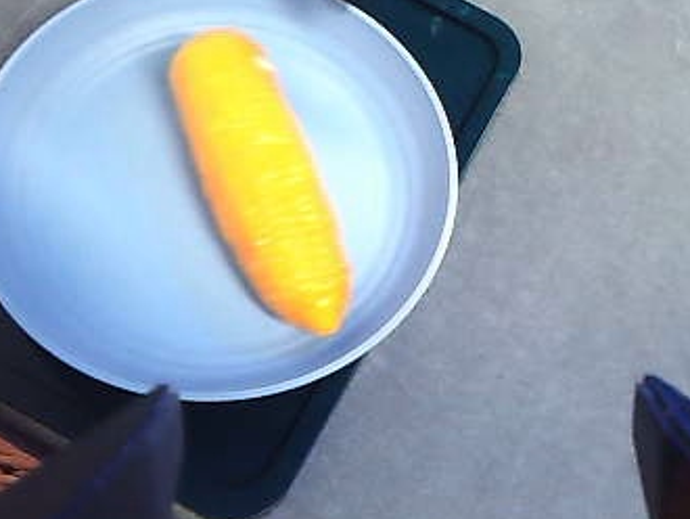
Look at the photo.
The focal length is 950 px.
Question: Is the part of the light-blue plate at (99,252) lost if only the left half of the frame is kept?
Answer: No

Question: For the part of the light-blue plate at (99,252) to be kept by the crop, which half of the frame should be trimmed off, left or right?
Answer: Right

